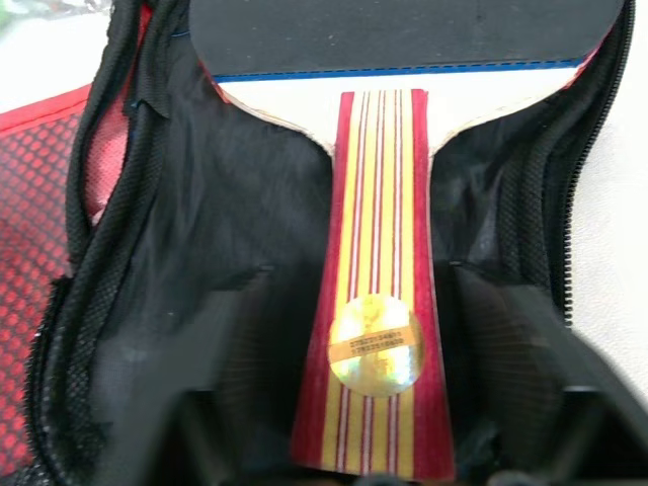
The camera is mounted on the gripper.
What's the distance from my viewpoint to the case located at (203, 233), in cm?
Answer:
Somewhere near 11.9 cm.
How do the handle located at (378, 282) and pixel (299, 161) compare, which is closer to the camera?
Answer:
Should be the handle located at (378, 282).
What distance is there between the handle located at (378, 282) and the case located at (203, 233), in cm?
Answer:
The distance is about 5.7 cm.
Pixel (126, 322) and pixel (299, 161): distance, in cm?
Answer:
That's roughly 6.8 cm.
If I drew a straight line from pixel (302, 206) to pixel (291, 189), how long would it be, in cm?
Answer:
About 0.7 cm, straight-line.
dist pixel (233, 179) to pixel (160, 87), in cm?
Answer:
Somewhere around 5.1 cm.
